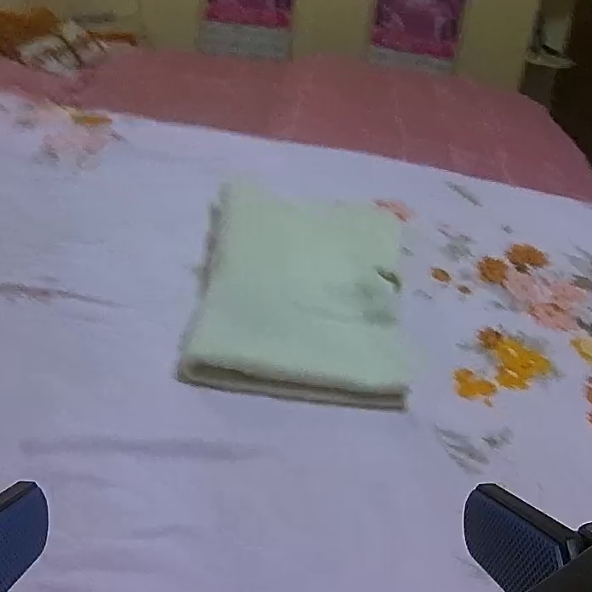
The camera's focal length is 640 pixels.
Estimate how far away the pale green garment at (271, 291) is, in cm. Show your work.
True span: about 17.1 cm
Edges: (204, 280), (398, 314)
Span in pixels = sqrt((398 - 204)^2 + (314 - 280)^2) = 197 px
Distance = focal length * true span / span in pixels = 640 * 17.1 / 197 = 55.6 cm
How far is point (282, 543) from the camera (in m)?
0.39
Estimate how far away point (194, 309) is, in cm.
56.5
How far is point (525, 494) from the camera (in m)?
0.43
